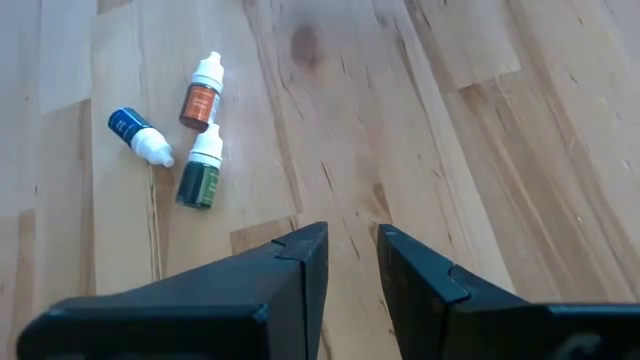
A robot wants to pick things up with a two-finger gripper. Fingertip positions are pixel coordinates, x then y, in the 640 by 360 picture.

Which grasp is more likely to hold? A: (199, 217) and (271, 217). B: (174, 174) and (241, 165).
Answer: B

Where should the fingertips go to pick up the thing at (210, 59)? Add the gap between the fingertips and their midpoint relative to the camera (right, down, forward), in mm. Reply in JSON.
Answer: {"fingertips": [[177, 121], [235, 121]], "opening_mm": 40, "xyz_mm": [-73, -36, 198]}

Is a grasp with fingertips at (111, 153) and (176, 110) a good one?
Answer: Yes

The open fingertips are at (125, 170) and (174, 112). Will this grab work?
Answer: Yes

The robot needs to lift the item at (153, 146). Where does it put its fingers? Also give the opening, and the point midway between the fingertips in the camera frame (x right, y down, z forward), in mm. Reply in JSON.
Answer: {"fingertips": [[130, 166], [174, 119]], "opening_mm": 40, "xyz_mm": [-108, -24, 201]}

